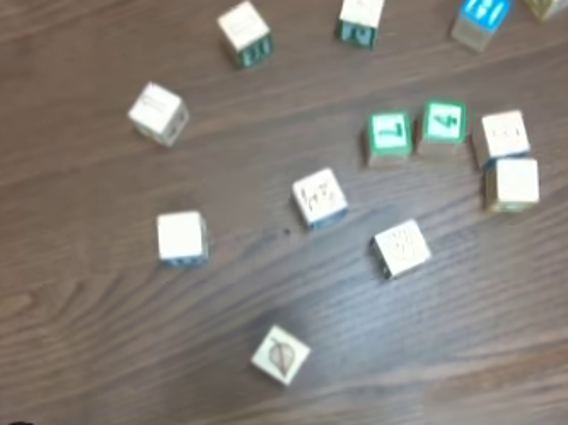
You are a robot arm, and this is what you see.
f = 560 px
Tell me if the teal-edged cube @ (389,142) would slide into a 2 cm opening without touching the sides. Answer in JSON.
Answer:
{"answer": false}
